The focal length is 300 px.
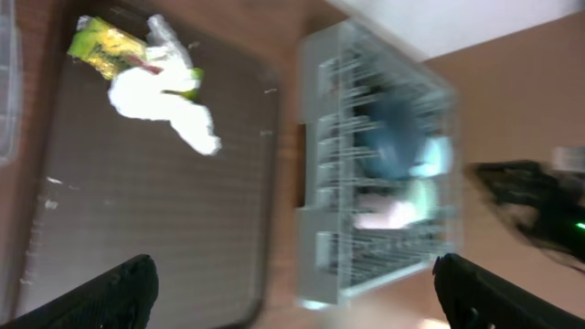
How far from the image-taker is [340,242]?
0.45 m

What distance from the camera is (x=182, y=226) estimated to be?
0.37 meters

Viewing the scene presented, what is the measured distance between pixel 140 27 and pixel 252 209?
0.905 feet

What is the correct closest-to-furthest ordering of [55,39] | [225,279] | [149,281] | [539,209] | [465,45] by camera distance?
[149,281] → [55,39] → [539,209] → [225,279] → [465,45]

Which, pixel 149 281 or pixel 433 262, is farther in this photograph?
pixel 433 262

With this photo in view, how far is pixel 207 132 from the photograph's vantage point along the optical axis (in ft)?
1.26

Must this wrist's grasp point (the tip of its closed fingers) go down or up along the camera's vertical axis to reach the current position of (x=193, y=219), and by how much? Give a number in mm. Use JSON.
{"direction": "down", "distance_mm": 37}

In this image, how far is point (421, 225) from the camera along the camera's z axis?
0.68 meters

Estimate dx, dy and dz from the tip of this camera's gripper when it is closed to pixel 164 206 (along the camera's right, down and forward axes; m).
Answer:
(-0.156, 0.016, 0.262)

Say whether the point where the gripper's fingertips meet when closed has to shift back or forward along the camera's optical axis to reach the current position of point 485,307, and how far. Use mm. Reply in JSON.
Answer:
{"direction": "back", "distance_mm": 26}

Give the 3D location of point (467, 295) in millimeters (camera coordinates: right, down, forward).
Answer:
(45, 34, 77)

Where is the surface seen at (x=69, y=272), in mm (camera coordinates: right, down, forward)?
(-223, 107, 291)

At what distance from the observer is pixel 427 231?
69.4 centimetres

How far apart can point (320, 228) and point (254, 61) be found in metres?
0.28

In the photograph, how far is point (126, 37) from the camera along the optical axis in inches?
12.65

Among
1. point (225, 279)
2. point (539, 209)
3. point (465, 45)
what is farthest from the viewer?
point (465, 45)

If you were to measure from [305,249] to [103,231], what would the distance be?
296mm

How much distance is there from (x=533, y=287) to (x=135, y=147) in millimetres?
794

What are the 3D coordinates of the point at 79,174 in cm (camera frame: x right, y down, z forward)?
(-22.0, 0.9, 30.1)

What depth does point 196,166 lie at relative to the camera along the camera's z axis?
387mm

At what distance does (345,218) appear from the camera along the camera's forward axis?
454 mm

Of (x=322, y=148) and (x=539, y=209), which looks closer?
(x=539, y=209)

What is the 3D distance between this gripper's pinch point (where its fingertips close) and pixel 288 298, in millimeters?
428

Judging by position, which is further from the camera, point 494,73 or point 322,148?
point 494,73

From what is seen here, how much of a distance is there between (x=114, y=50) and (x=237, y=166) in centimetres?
20.2

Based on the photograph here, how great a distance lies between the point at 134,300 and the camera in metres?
0.08

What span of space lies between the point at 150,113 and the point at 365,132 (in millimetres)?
378
